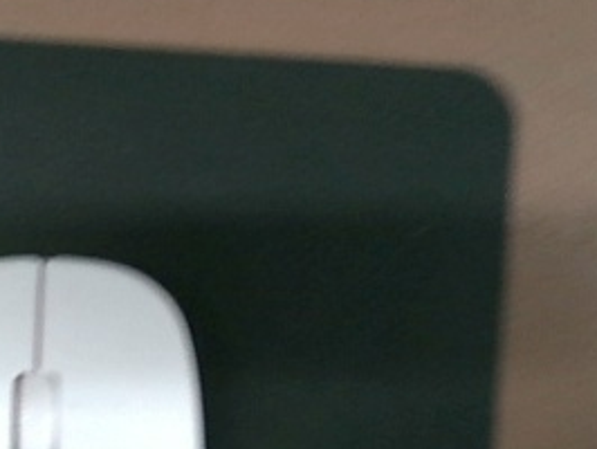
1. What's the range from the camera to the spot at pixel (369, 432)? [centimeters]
~17.7 cm
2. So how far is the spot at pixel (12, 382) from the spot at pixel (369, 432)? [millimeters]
~72 mm
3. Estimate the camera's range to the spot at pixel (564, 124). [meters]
~0.185 m
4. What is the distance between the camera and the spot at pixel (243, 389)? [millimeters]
~171 mm
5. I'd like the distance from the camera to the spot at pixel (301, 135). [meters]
~0.173 m
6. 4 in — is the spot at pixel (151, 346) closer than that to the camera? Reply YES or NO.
NO
